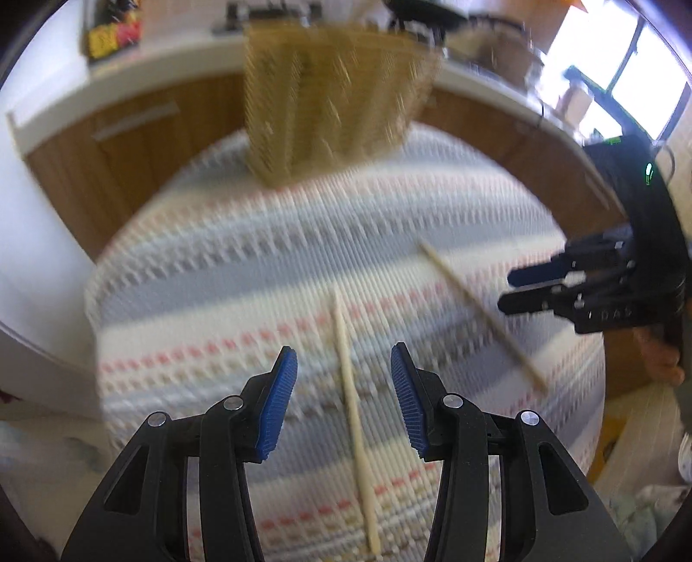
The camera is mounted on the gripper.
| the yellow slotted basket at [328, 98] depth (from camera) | 6.4 inches. |
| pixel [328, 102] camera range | 6.6 inches. |
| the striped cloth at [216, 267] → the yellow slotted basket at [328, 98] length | 6.1 inches. |
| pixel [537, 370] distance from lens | 8.0 inches. |
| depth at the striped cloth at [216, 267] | 7.3 inches. |
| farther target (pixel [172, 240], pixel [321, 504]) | Pixel [172, 240]. |
